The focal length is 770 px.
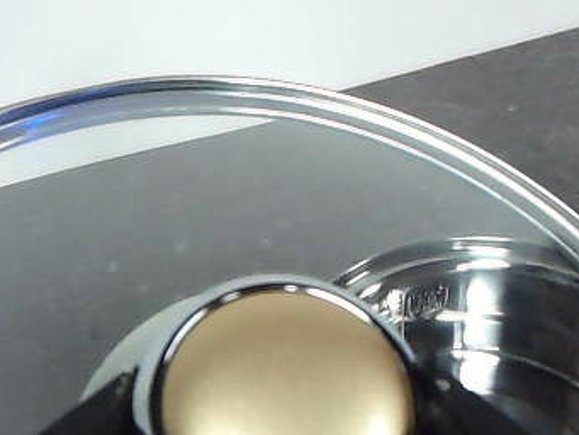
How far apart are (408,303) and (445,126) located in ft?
1.406

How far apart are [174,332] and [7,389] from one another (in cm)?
55.6

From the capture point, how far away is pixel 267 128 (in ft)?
2.912

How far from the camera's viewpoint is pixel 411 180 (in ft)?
2.513

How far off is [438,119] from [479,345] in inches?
17.65

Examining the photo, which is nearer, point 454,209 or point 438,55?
point 454,209

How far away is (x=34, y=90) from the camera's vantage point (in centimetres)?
80.3

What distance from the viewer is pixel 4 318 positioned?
680 millimetres

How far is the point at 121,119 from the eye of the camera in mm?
210

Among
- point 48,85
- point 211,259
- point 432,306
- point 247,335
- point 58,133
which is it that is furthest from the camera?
point 48,85

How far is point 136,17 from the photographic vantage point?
795 mm

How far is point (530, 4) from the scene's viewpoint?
37.21 inches

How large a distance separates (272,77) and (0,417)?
1.562ft

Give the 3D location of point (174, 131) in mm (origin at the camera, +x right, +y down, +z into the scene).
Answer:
(-133, -99, 889)

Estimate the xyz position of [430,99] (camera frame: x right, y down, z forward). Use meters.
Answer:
(0.162, -0.136, 0.893)

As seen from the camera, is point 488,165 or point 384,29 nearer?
point 488,165

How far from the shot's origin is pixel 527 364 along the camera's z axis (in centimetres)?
44.8
